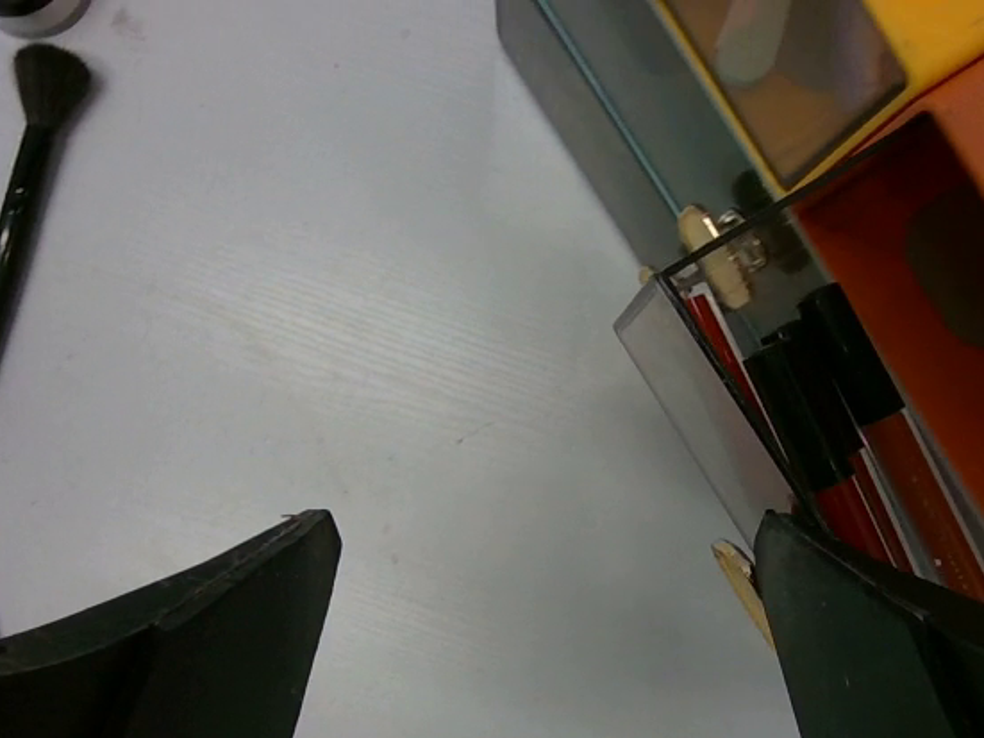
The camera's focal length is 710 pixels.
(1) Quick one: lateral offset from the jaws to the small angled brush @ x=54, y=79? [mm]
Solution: left: 240 mm
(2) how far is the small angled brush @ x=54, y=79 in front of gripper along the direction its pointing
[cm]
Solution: 26.6 cm
